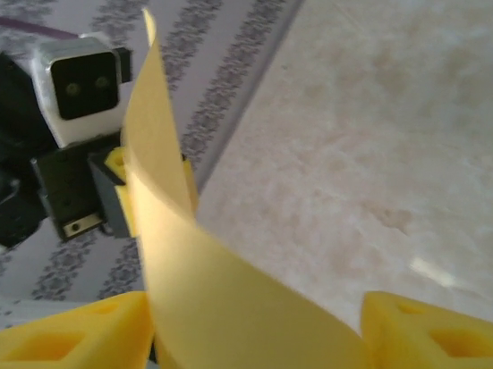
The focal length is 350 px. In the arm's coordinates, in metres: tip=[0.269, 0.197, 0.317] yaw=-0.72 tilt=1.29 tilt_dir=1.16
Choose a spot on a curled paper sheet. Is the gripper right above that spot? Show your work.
Curled paper sheet: pixel (287, 348)
Going straight down, the gripper lands: below the image
Gap right in the image ~ 0.015 m
Gap up in the image ~ -0.014 m (measured parallel to the ground, though from here the point appears above the landing spot)
Image right, in the arm's axes = (cos(yaw), sin(yaw)) = (cos(-0.72), sin(-0.72)) = (0.752, -0.659)
Image up, in the arm's axes = (-sin(yaw), cos(yaw)) = (0.659, 0.752)
Move = gap right * image right + gap up * image up = 0.015 * (0.752, -0.659) + (-0.014) * (0.659, 0.752) = (0.002, -0.020) m
New position = tip + move = (0.269, 0.197) + (0.002, -0.020) = (0.271, 0.177) m
Distance to move = sqrt(0.002**2 + (-0.020)**2) = 0.02010 m
Lined up (within 0.02 m)? 0.02010 >= 0.02, so no
